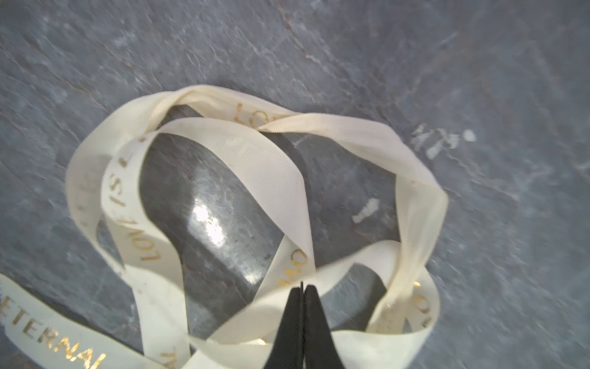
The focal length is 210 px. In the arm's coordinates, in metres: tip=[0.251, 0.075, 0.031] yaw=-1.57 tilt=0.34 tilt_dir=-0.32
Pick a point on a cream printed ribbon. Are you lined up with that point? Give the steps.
Cream printed ribbon: at (60, 343)
Spot straight below the gripper: (293, 276)
Offset right in the image ≈ -0.125 m
Offset up in the image ≈ -0.033 m
Image right, in the arm's axes = (cos(yaw), sin(yaw)) = (cos(-1.57), sin(-1.57)) = (0.001, -1.000)
Image up, in the arm's axes = (-sin(yaw), cos(yaw)) = (1.000, 0.001)
Move = offset right × image right + offset up × image up = -0.125 × (0.001, -1.000) + (-0.033) × (1.000, 0.001) = (-0.033, 0.125) m
Goal = tip + move = (0.251, 0.075) + (-0.033, 0.125) = (0.218, 0.200) m
Length of the move = √((-0.033)² + 0.125²) = 0.129 m
Lined up (within 0.02 m)? 0.129 ≥ 0.02, so no
